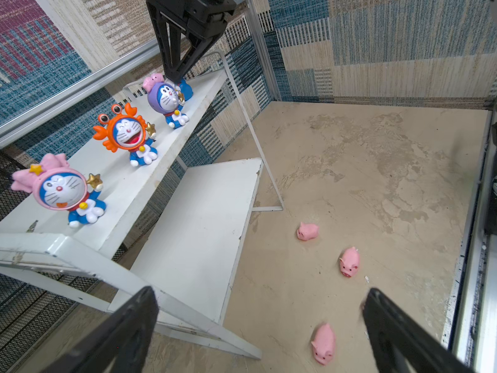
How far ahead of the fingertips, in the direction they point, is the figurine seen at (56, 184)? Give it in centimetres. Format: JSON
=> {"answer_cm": 6.6}
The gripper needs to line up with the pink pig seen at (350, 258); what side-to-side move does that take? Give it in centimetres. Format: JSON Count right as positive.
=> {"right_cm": 16.4}
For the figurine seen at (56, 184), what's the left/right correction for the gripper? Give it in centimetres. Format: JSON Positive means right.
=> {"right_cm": -13.9}
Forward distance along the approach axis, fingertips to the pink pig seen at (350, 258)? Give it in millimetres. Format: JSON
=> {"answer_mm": 218}
